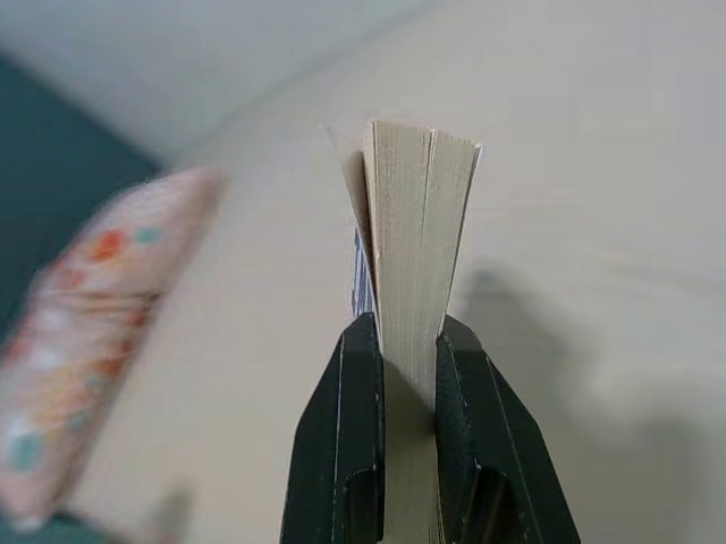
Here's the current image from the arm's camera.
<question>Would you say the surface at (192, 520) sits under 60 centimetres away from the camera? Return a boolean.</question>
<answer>true</answer>
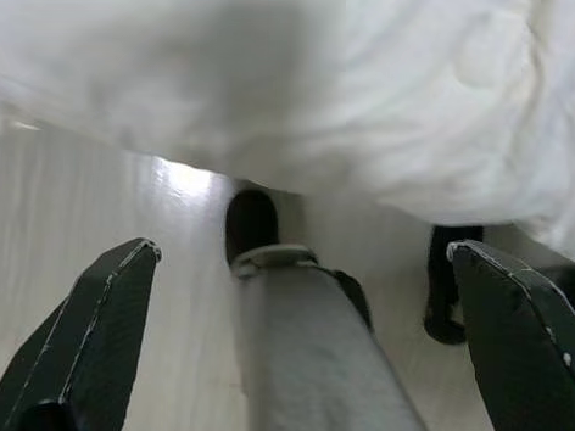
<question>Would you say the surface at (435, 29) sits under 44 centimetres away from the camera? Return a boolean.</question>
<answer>true</answer>
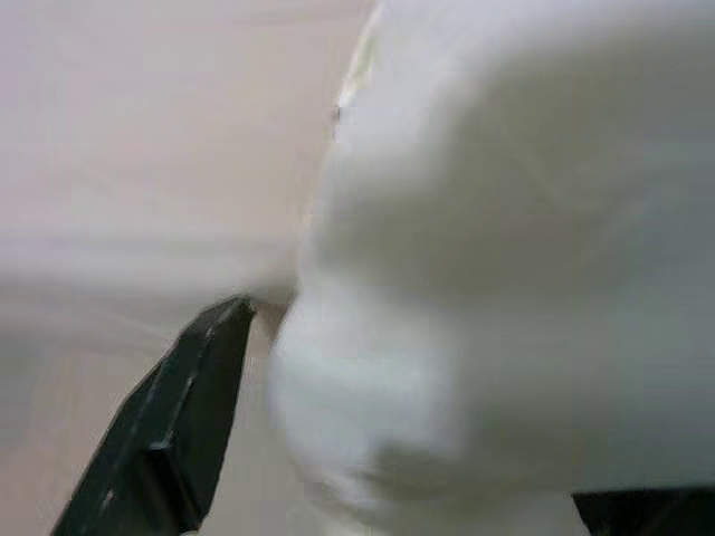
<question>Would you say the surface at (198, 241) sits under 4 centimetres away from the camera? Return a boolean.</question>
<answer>false</answer>
